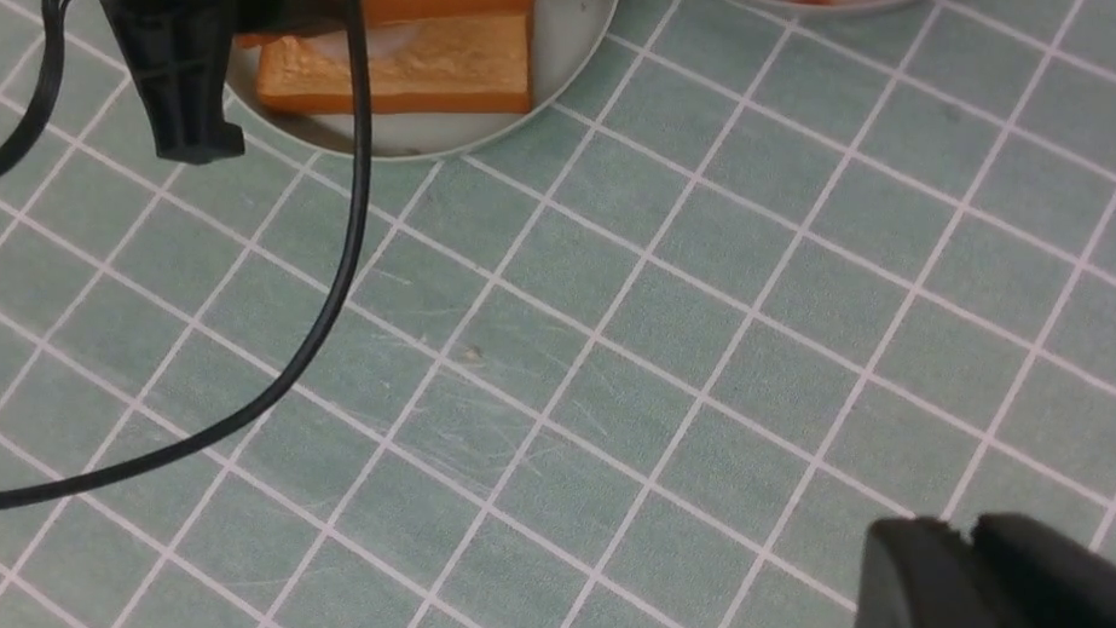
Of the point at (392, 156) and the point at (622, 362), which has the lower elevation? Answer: the point at (622, 362)
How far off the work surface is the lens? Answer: 417 mm
